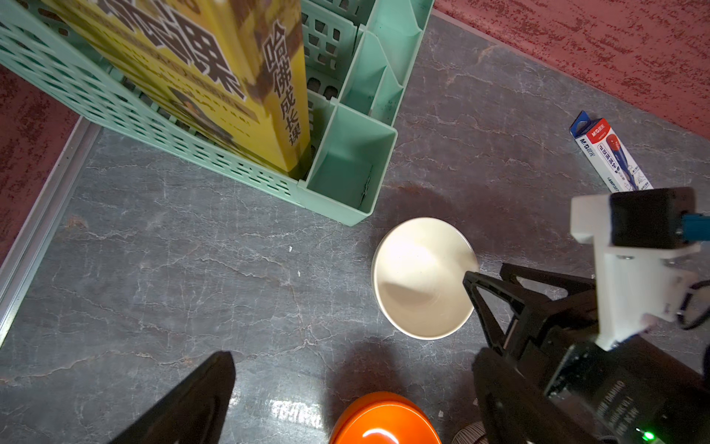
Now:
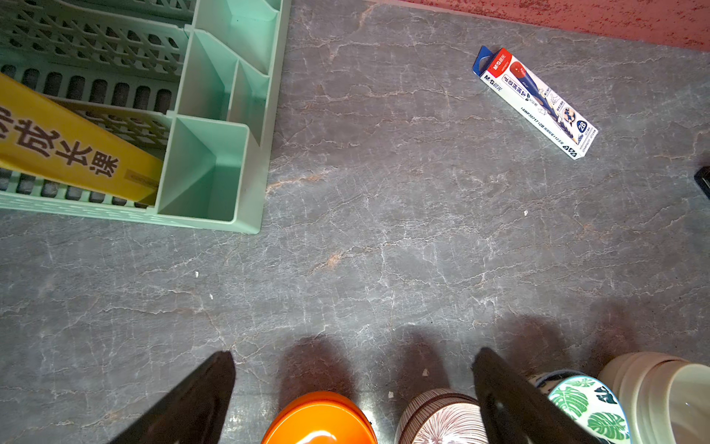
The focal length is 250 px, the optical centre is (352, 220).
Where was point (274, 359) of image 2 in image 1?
[343, 349]
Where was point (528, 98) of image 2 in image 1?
[618, 170]
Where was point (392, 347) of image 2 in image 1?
[450, 368]
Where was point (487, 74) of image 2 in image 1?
[584, 138]
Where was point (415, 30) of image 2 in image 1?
[526, 79]
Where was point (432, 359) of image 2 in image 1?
hidden
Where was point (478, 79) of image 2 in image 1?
[573, 140]
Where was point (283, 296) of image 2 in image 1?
[362, 292]
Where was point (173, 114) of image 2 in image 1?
[336, 101]
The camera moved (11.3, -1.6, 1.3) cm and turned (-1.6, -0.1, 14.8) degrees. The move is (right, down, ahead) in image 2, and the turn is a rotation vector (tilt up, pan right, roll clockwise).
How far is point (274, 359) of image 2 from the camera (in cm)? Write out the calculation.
Same point in image 1: (343, 349)
Lens distortion: small, but non-square pixels can throw off triangulation
Depth ≈ 28.1 cm
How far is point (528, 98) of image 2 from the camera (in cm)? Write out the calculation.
Same point in image 1: (618, 170)
Lens distortion: small, but non-square pixels can throw off triangulation
Depth ≈ 35.1 cm
